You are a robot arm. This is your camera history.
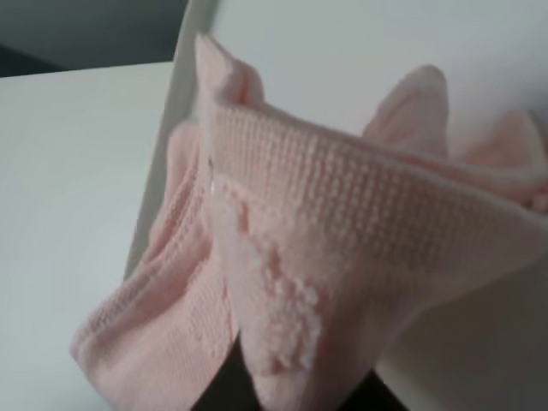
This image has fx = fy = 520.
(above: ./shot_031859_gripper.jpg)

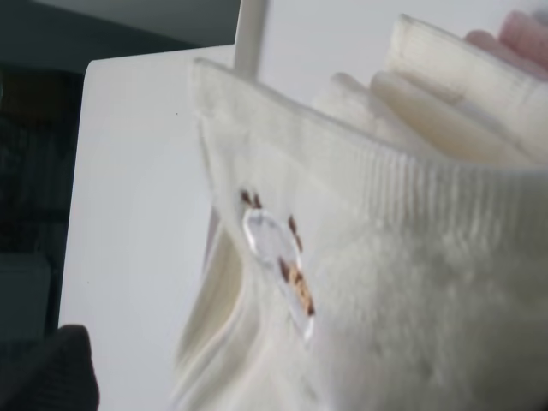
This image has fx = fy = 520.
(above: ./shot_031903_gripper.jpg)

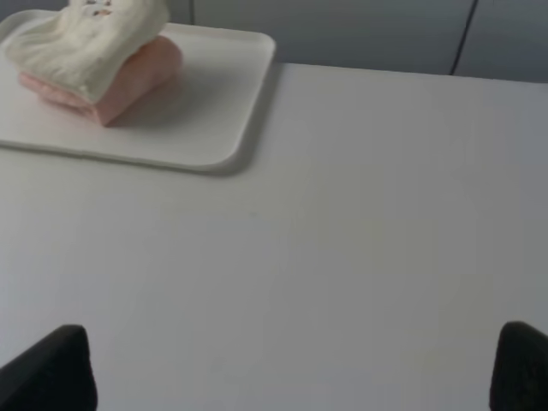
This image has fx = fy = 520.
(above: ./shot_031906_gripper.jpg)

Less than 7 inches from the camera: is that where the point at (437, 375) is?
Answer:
no
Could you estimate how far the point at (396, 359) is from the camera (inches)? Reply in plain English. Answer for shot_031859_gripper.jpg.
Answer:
7.8 inches, roughly.
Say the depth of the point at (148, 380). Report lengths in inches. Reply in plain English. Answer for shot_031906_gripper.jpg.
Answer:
I'd estimate 15.0 inches.
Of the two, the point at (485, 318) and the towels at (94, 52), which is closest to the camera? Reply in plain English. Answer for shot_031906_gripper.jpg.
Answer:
Going with the point at (485, 318).
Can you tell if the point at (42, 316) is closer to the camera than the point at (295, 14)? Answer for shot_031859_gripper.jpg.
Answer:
no
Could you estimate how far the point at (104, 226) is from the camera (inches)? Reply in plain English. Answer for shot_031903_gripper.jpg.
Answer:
Looks like 20.0 inches.
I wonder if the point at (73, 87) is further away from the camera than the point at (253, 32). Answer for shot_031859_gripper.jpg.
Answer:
yes
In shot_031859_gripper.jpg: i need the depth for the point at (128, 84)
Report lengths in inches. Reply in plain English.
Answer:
The depth is 13.3 inches.
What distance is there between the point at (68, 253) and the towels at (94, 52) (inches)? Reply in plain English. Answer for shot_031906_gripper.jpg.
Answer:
It's about 8.5 inches.
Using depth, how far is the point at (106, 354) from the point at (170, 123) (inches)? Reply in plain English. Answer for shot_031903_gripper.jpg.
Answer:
My estimate is 9.7 inches.
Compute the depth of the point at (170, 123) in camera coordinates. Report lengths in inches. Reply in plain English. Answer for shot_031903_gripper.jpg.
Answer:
Estimated at 15.6 inches.
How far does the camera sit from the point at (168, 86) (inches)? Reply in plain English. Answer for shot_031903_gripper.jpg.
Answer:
I'd estimate 15.7 inches.
